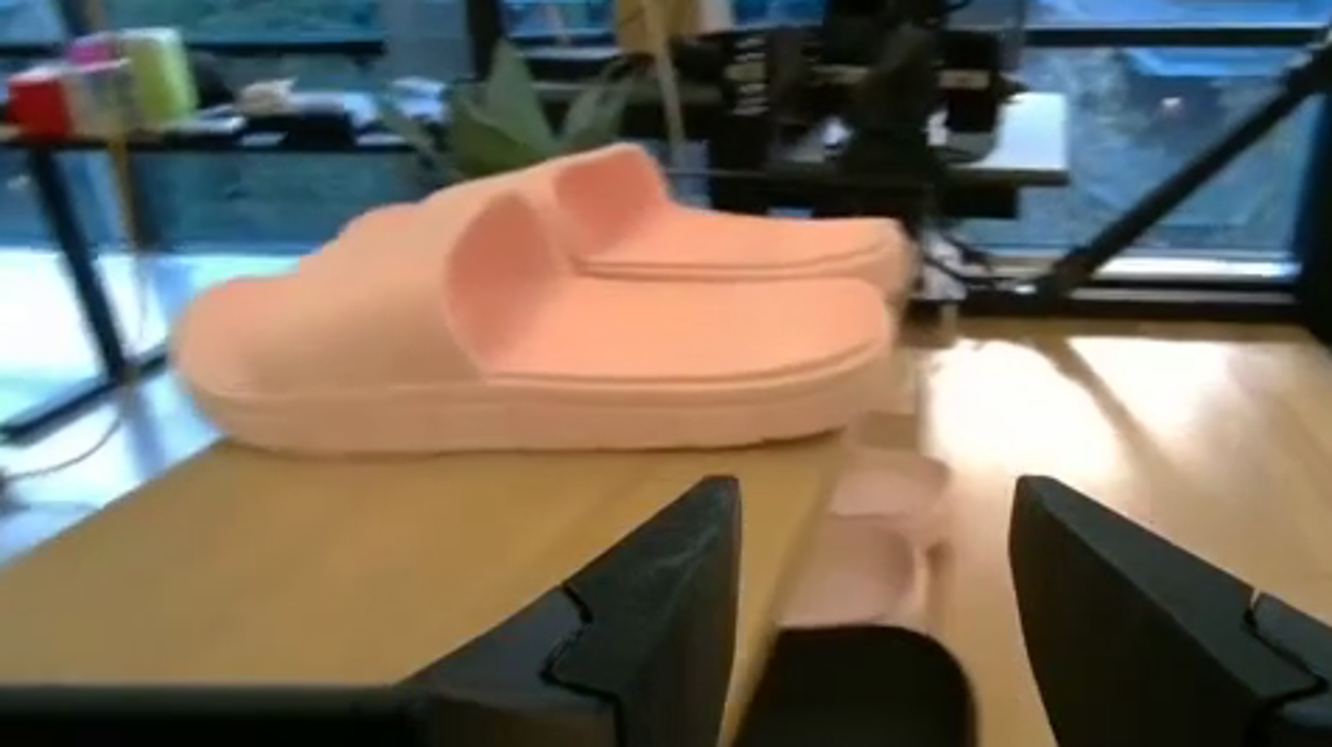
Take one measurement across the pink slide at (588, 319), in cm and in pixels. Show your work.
Real size ≈ 22.7 cm
Edge pixels: (180, 325), (887, 315)
Size in the image = √((887 - 180)² + (325 - 315)²) = 707 px
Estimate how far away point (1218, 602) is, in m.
0.074
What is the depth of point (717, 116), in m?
1.029
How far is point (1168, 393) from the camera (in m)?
0.640
